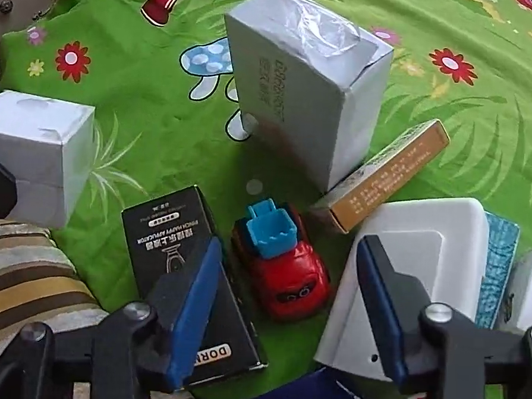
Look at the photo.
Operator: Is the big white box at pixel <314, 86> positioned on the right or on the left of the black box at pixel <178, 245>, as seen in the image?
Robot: right
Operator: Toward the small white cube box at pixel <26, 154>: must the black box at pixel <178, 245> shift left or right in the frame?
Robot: left
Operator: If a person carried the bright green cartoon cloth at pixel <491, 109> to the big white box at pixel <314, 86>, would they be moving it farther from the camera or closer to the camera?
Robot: closer
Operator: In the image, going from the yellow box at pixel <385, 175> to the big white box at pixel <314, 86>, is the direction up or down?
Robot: up
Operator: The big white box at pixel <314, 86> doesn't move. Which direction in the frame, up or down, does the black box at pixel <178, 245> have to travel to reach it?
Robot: up
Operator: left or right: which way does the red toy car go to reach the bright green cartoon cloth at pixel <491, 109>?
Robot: right
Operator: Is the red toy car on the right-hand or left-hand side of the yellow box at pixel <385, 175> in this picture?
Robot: left
